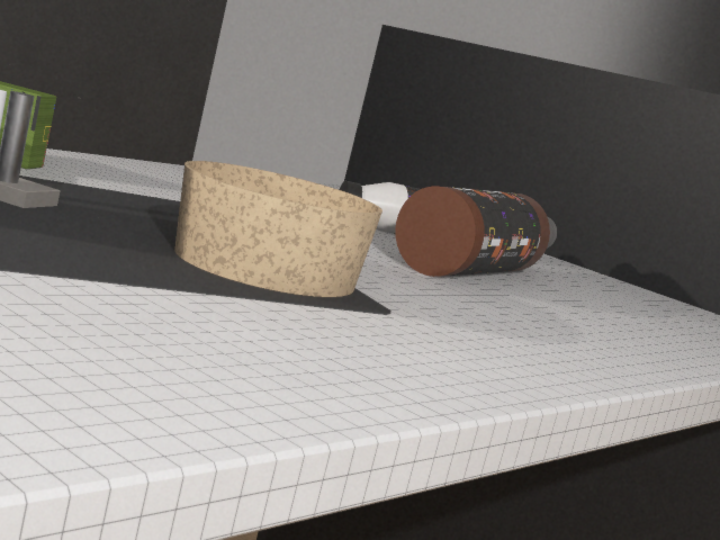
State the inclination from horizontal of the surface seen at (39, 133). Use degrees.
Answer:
89
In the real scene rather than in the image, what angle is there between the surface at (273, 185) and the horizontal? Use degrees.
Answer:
85
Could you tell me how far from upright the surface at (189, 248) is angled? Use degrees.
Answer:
6
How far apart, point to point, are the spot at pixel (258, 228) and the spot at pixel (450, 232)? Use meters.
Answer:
0.209
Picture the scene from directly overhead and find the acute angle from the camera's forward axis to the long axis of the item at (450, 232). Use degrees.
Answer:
30
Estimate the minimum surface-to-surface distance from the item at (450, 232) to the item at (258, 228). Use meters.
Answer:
0.096
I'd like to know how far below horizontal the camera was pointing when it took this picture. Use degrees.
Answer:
10
